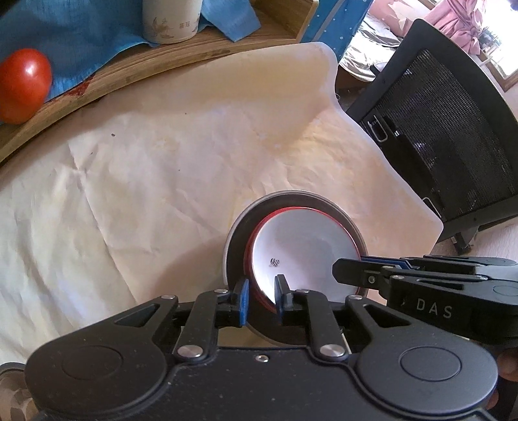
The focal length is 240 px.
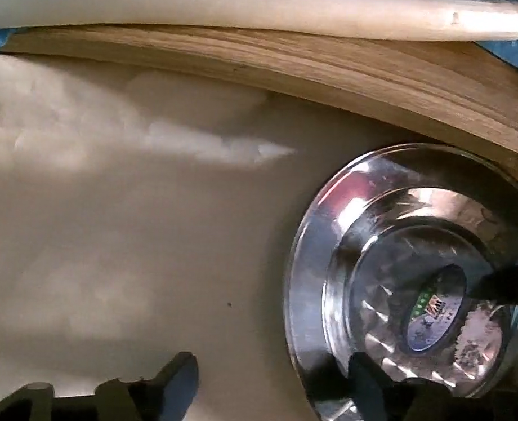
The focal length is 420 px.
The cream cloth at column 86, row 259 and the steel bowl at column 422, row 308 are 15.9 centimeters apart.
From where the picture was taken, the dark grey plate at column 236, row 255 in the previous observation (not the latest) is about 16.6 centimeters away.
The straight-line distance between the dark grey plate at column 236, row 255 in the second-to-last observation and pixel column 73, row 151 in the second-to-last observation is 21.8 centimeters.
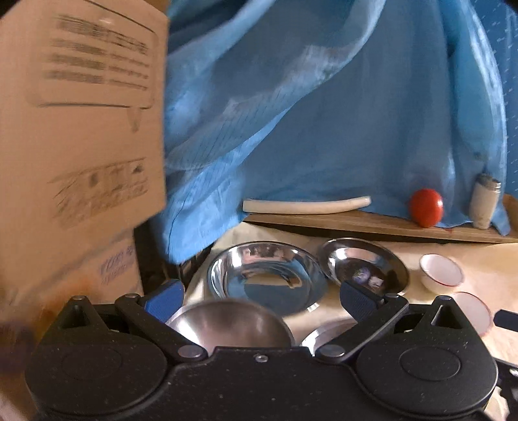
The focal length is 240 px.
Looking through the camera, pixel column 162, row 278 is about 30.4 centimeters away.
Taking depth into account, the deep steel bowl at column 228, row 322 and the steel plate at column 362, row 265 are 25.9 centimeters apart.
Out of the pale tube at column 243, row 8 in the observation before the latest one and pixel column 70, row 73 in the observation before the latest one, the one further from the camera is pixel column 70, row 73 in the observation before the latest one.
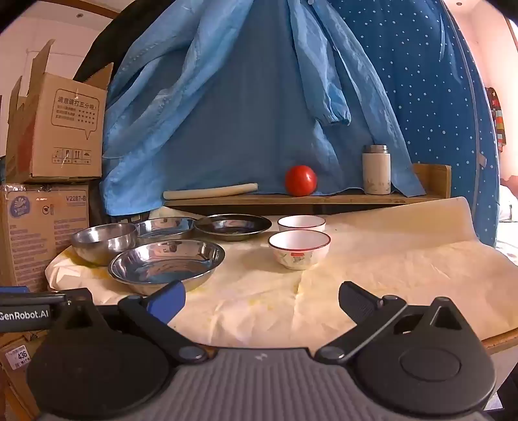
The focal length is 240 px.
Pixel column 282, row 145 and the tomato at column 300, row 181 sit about 10.6 centimeters from each other.
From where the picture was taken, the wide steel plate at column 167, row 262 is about 36.0 centimeters away.
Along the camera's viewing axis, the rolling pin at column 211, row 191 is 56.3 centimeters out.
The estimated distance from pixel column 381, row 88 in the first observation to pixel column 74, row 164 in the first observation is 64.9 centimeters.
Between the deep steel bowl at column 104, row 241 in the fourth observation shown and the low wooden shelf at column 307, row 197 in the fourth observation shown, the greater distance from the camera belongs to the low wooden shelf.
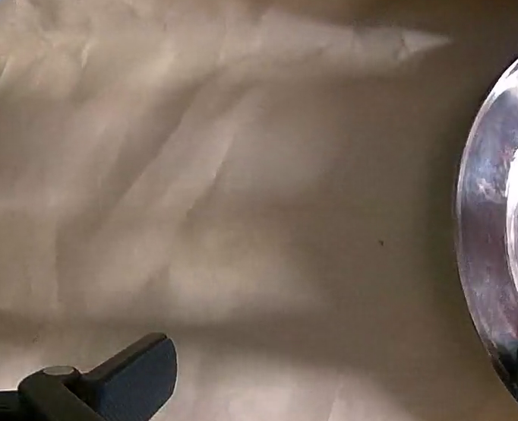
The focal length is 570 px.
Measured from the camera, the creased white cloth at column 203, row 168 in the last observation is 21.2 centimeters away.
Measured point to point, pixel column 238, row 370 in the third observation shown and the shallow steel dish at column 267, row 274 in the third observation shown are 32.6 centimeters apart.
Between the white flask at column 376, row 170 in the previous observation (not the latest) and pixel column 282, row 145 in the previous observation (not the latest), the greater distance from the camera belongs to pixel column 282, row 145 in the previous observation (not the latest).
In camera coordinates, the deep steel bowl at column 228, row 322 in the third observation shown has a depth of 25.6 centimeters.
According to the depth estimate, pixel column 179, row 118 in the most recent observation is 21.9 centimeters from the camera.
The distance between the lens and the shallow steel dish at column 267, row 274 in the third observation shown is 37.5 centimeters.
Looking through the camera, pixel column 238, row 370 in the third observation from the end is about 5.2 centimeters away.
